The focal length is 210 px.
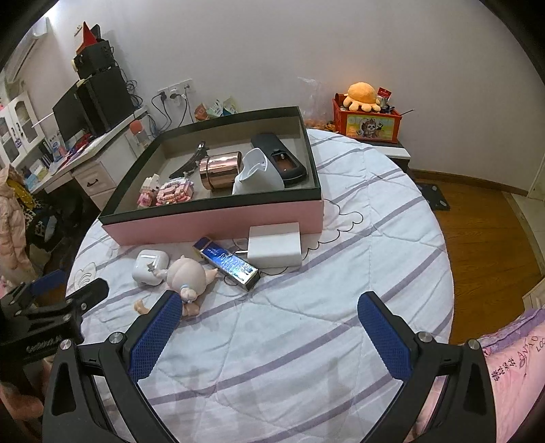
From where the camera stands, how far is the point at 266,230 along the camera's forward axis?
0.671 feet

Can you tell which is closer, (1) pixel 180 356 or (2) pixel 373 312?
(2) pixel 373 312

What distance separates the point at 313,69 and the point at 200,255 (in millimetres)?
1095

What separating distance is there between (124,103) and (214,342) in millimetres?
1368

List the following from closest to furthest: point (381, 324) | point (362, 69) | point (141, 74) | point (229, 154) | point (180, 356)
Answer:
point (381, 324)
point (180, 356)
point (229, 154)
point (362, 69)
point (141, 74)

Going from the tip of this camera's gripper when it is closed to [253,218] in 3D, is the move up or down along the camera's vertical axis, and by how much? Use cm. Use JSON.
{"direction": "up", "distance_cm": 5.1}

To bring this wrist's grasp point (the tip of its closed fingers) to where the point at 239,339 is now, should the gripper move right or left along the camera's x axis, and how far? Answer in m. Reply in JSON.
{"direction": "left", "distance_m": 0.025}

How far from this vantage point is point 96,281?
0.13 m

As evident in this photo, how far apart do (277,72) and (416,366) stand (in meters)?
1.20

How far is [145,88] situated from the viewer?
90.8cm

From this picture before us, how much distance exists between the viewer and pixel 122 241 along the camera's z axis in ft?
0.80

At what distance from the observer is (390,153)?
2.679 feet

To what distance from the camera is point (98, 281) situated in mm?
130

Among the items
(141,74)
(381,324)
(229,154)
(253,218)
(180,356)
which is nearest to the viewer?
(381,324)

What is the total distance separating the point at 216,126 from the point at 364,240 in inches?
12.58

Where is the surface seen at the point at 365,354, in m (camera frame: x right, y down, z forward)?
(0.077, 0.095, 0.133)

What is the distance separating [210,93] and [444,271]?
127.1 centimetres

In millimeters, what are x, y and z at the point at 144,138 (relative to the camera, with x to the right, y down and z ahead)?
(-687, -529, 931)

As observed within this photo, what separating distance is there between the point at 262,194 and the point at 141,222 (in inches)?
5.80

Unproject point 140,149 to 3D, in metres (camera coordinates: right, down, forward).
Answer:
(-0.733, -0.482, 0.977)

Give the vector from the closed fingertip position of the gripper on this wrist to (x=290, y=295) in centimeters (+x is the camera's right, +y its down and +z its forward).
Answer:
(1.8, 1.8, 4.9)

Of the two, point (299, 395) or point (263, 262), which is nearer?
point (299, 395)

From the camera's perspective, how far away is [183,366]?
147 mm

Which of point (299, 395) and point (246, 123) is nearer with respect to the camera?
point (299, 395)

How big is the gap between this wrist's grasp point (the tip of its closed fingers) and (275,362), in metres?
0.07

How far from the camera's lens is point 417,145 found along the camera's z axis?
1.04 meters

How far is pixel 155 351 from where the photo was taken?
0.237 feet
